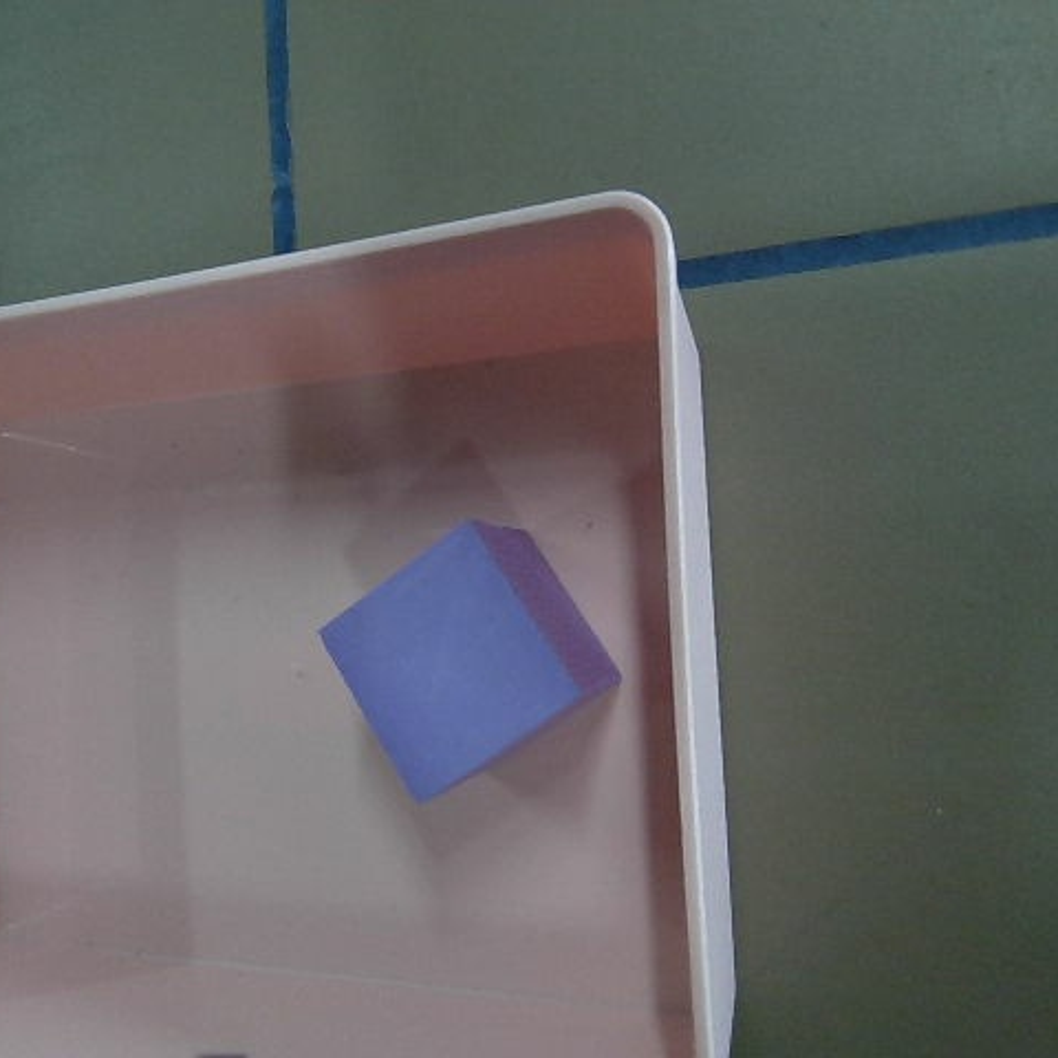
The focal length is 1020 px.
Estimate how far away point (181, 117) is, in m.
0.421
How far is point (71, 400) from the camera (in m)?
0.409
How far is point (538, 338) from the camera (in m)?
0.341
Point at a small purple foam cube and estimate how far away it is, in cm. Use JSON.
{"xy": [470, 649], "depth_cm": 29.6}
